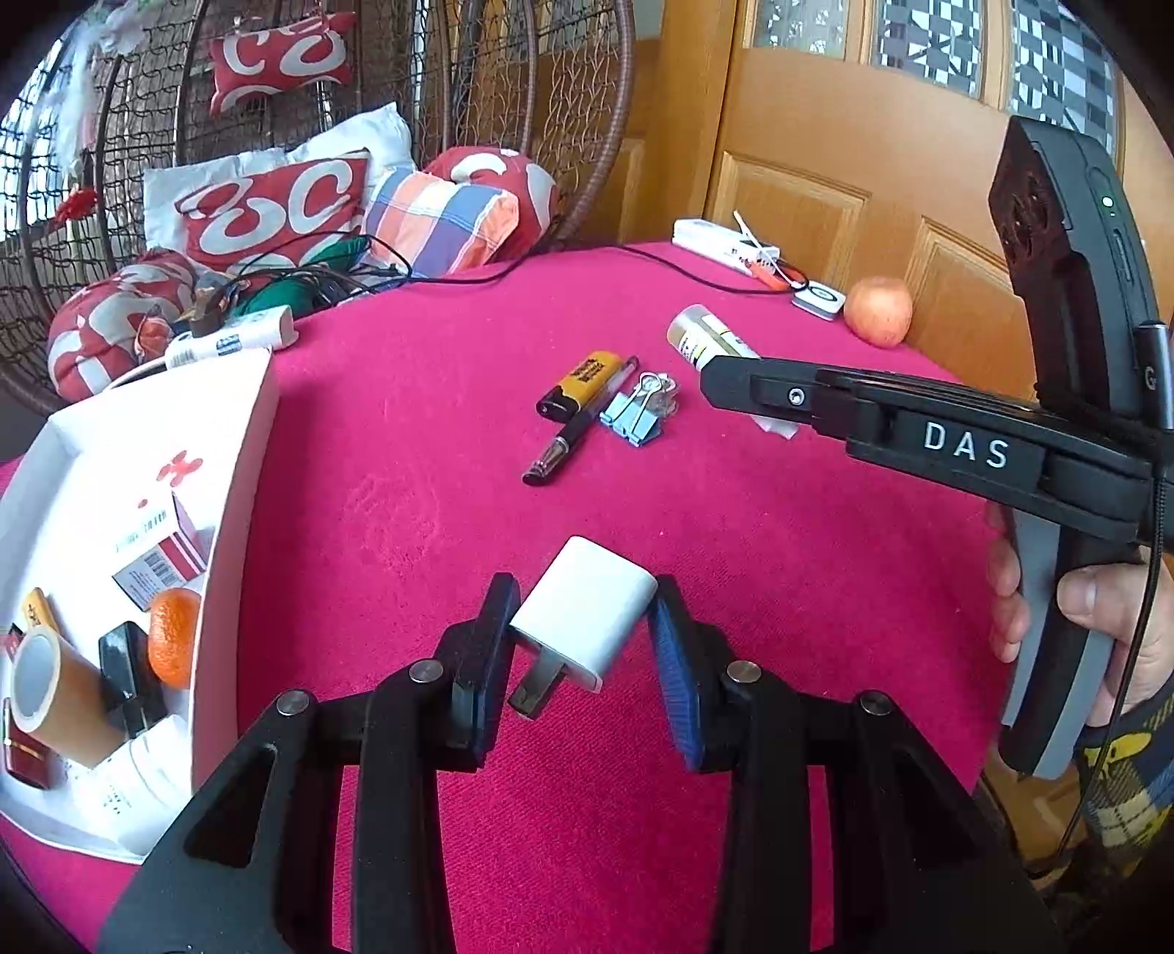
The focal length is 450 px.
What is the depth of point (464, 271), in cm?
44.9
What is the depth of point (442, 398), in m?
0.281
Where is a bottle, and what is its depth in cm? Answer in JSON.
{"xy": [704, 338], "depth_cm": 15.7}
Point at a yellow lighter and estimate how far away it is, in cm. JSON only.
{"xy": [580, 382], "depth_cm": 28.2}
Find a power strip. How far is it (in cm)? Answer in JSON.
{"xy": [722, 245], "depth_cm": 53.9}
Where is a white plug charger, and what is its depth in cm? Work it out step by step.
Location: (584, 613)
Endpoints: (520, 606), (613, 659)
Size in the image = sqrt((613 - 520)^2 + (659 - 606)^2) = 107 px
True size: about 2.4 cm
Depth = focal length * true size / size in the image = 450 * 2.4 / 107 = 10.1 cm
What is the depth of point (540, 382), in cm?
30.2
